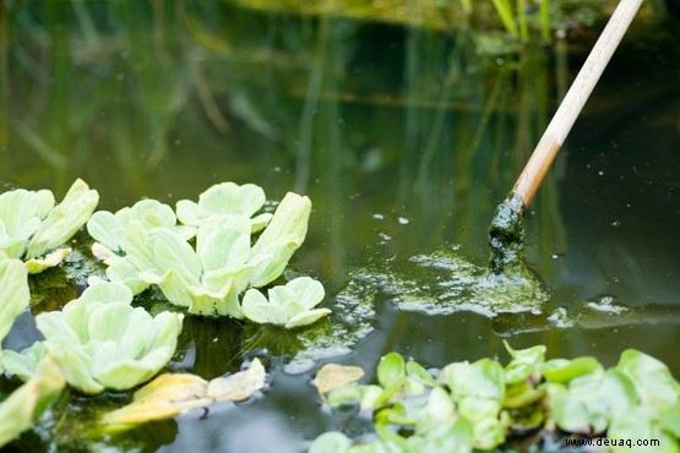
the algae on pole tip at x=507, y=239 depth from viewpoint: 35.8 inches
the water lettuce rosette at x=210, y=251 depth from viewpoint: 34.5 inches
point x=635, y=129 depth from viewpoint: 47.2 inches
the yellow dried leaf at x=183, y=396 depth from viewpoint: 31.0 inches
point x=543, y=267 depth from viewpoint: 37.0 inches
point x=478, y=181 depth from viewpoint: 44.2 inches
